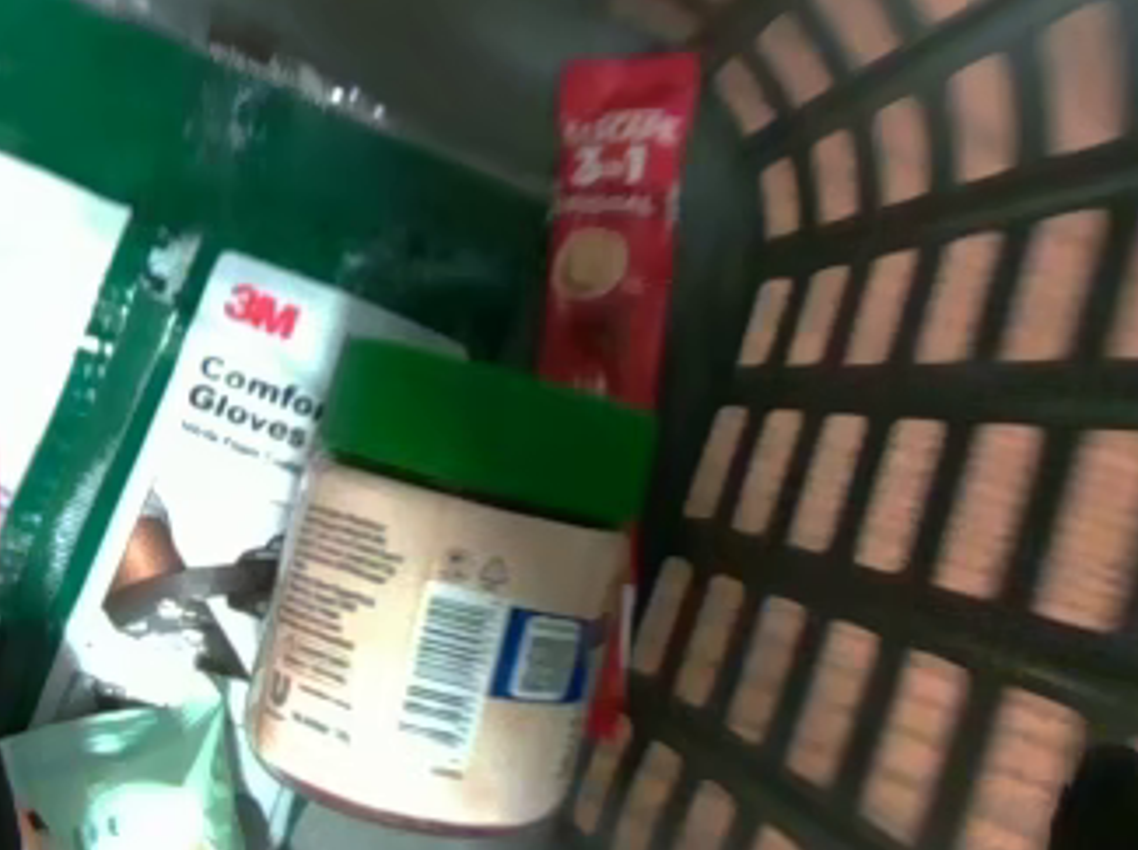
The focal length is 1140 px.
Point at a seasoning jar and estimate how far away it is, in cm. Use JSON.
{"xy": [474, 487], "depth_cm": 20.2}
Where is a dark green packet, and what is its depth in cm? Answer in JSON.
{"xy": [243, 169], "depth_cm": 25.2}
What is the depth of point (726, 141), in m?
0.271
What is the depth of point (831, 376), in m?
0.223
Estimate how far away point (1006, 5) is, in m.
0.187
